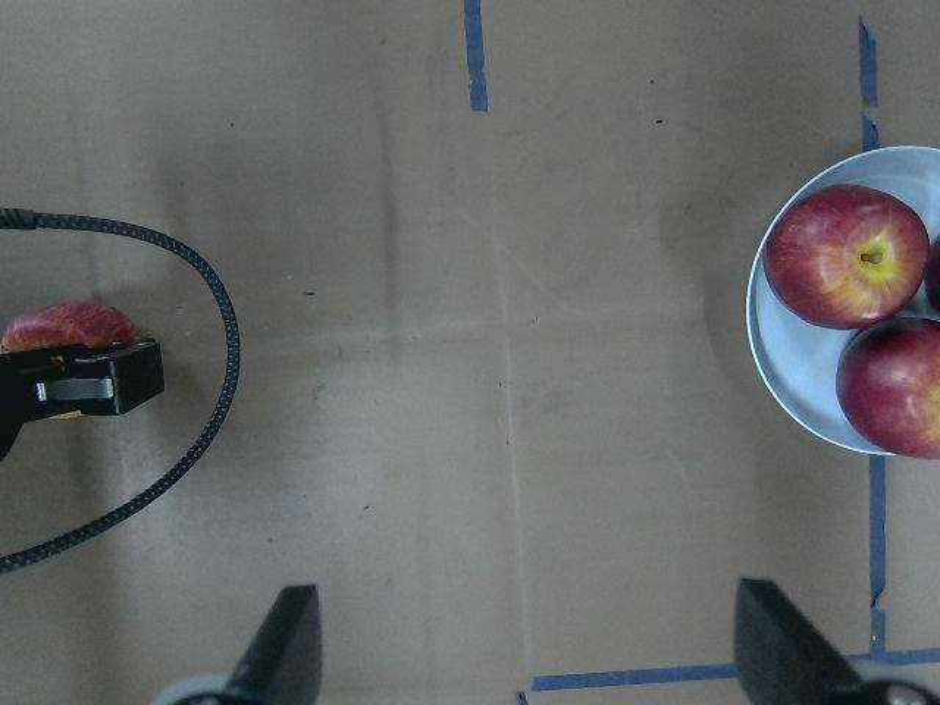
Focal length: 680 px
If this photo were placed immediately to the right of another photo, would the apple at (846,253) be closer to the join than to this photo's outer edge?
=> No
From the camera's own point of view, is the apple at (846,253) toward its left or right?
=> Right
